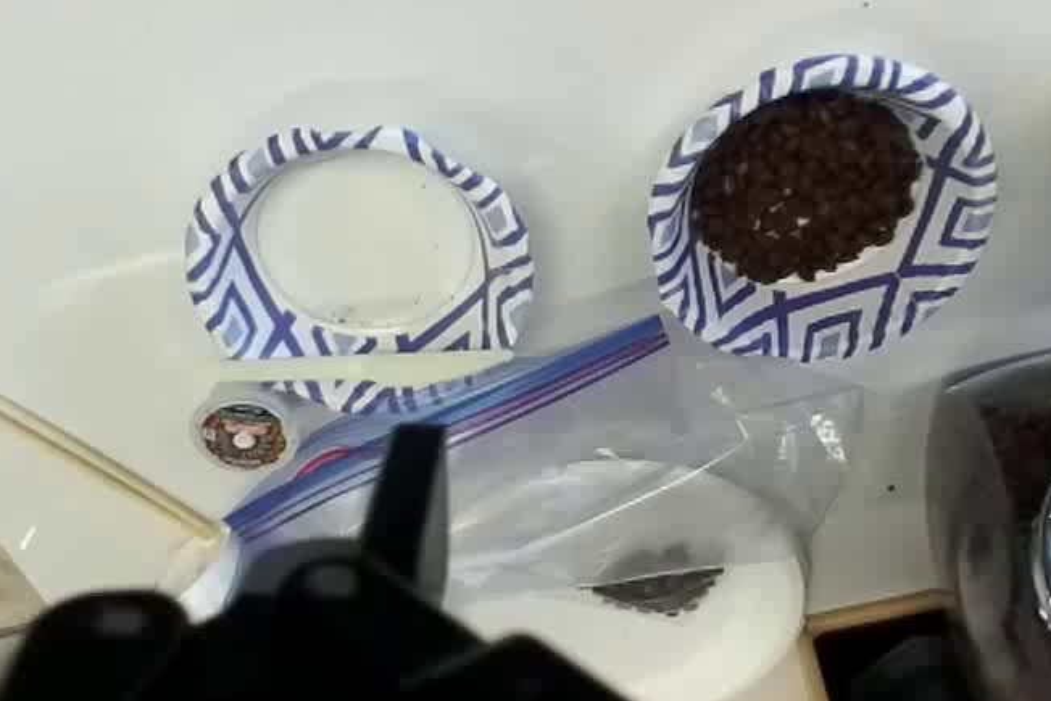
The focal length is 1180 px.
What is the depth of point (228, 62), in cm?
49.8
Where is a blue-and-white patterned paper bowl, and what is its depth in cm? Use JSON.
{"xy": [832, 316], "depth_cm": 55.5}
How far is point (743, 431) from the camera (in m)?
0.593
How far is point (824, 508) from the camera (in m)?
0.646
